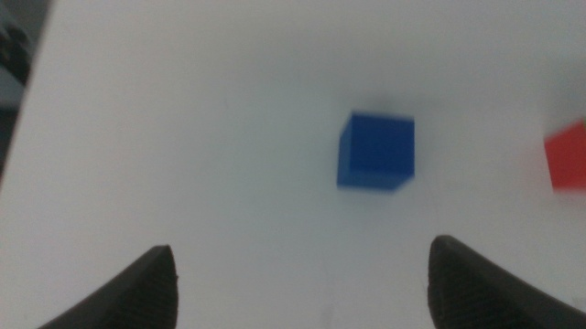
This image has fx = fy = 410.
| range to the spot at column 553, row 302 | 79 millimeters. |
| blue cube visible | Yes. |
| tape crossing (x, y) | Tape crossing not found. |
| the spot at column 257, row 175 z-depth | 346 millimeters. |
